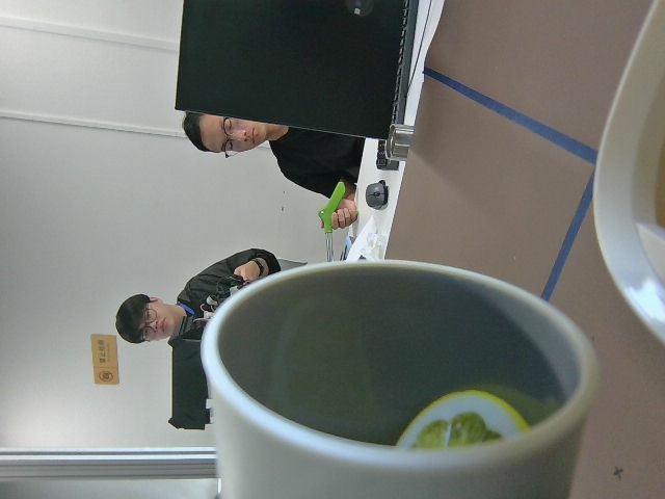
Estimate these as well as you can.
The spot at pixel column 297, row 45 sits 70.3cm from the camera.
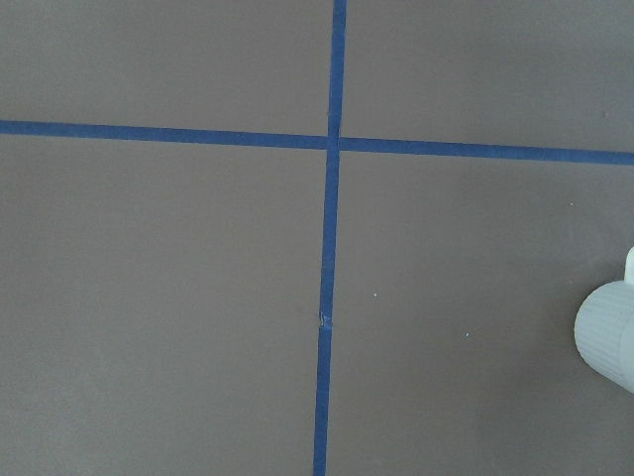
The spot at pixel column 421, row 170 sits 34.4cm from the camera.
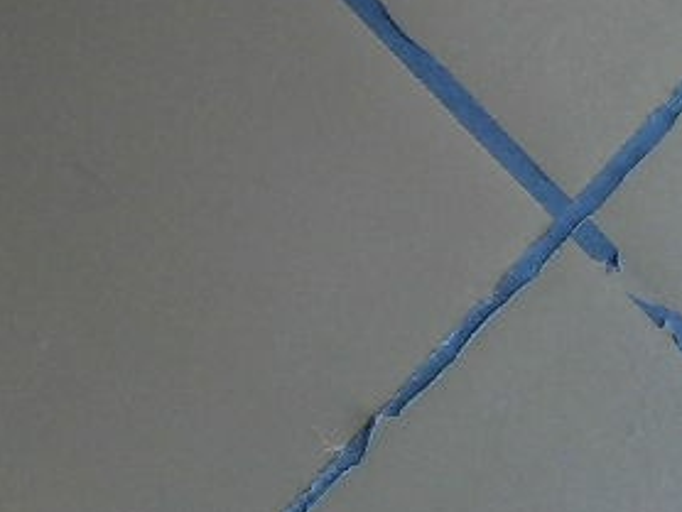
The spot at pixel column 413, row 197 sits 42.6cm from the camera.
